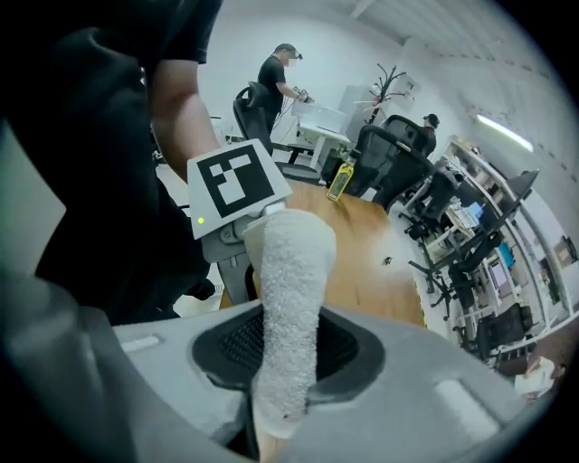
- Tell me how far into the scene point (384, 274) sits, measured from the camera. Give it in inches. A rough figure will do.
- Roughly 15 in
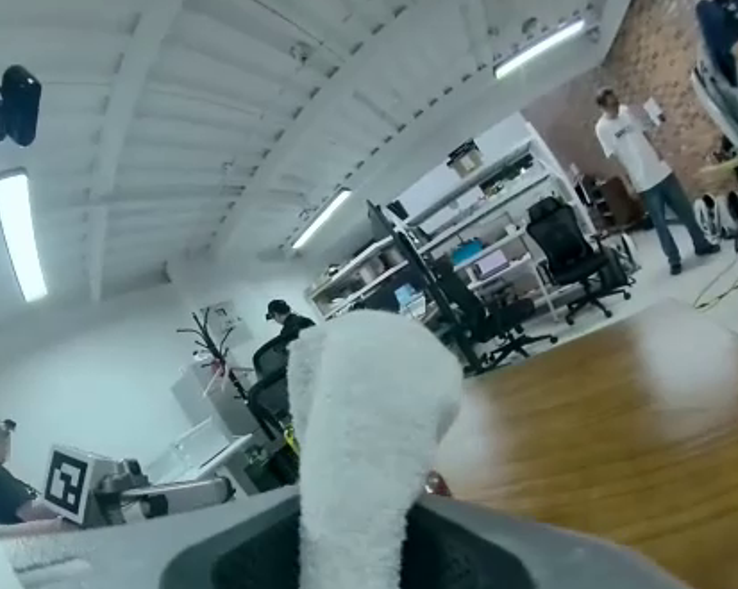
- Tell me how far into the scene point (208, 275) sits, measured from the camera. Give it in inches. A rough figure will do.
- Roughly 125 in
